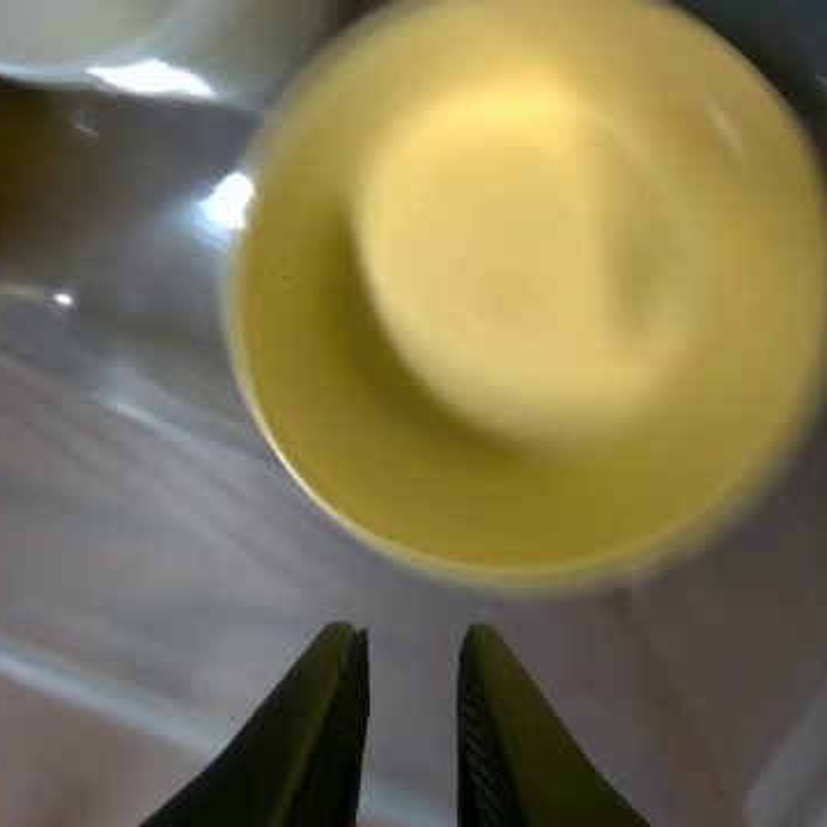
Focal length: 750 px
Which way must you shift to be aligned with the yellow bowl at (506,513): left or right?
Right
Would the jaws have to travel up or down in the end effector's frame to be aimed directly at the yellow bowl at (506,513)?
Down
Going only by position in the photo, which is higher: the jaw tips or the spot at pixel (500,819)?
The jaw tips
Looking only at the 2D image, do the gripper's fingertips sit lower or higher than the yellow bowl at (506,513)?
Lower
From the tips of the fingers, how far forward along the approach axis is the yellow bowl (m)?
Approximately 0.084 meters
